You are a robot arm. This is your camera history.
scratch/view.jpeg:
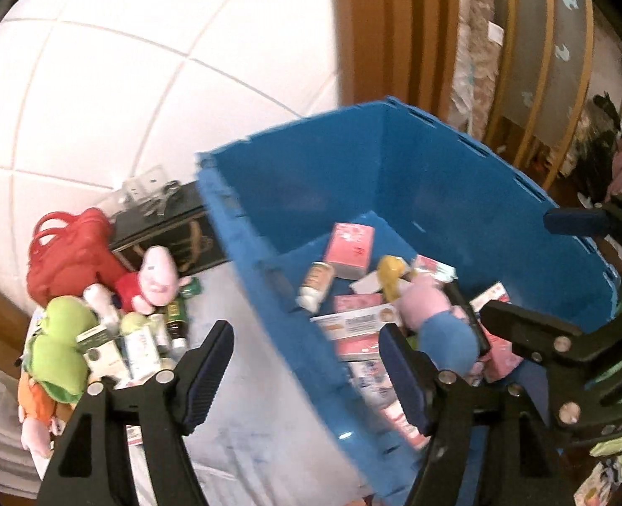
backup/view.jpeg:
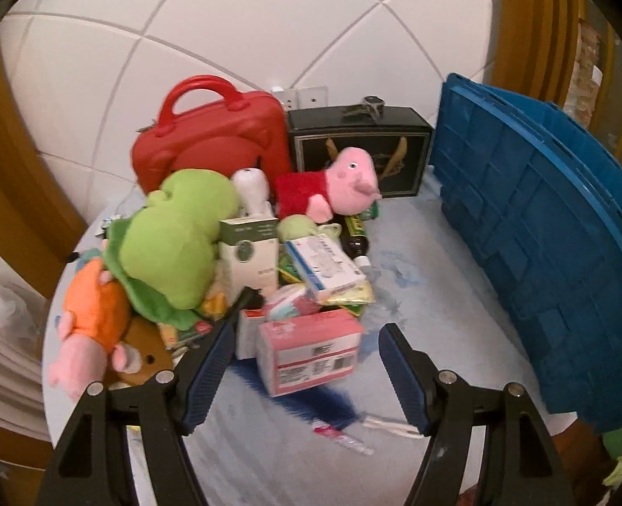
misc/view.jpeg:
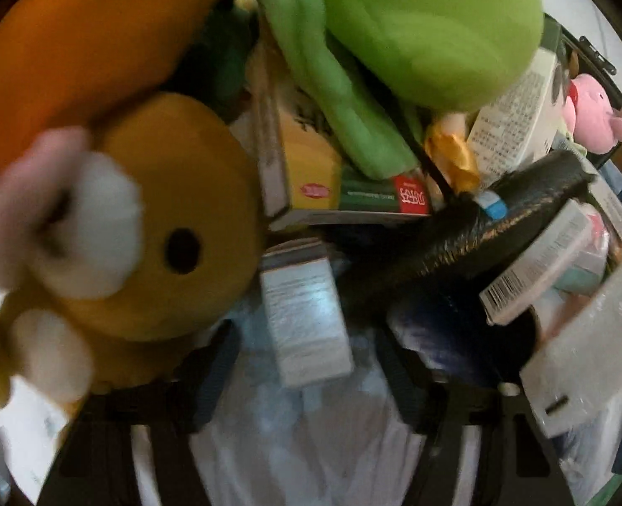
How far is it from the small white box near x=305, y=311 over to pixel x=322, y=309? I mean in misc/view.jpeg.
0.6 cm.
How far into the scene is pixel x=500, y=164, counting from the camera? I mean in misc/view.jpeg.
9.7 cm.
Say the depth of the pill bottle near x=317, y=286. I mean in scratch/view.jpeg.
48.4 cm.
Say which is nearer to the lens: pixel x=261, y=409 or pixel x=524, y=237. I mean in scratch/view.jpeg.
Pixel x=524, y=237.
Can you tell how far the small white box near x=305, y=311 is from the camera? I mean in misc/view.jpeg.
9.0 cm.
